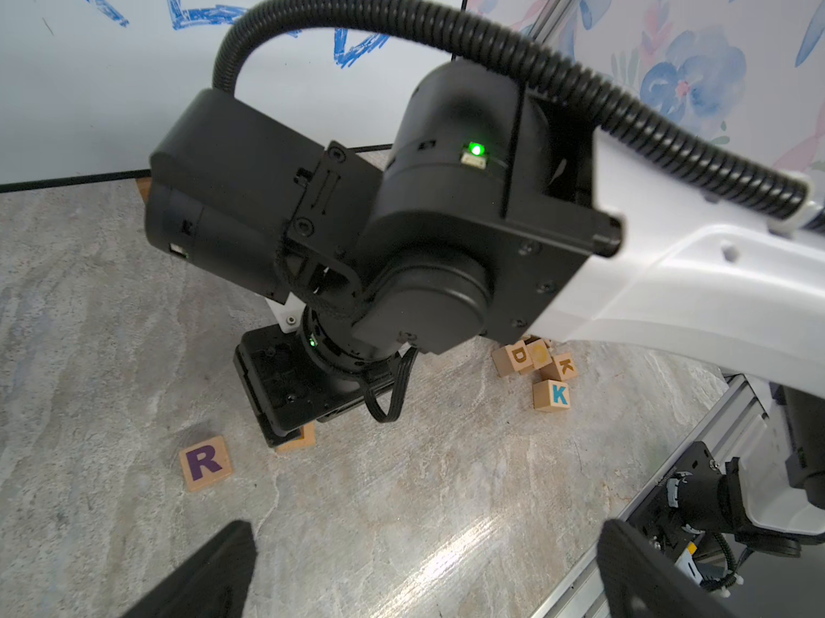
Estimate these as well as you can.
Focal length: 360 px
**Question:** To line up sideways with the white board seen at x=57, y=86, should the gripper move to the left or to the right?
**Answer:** Left.

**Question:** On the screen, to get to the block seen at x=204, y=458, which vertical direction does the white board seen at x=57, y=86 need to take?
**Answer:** Down.

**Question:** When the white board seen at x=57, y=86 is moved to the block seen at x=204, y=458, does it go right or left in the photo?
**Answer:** Right.

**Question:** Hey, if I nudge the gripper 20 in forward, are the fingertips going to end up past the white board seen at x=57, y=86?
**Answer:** Yes.

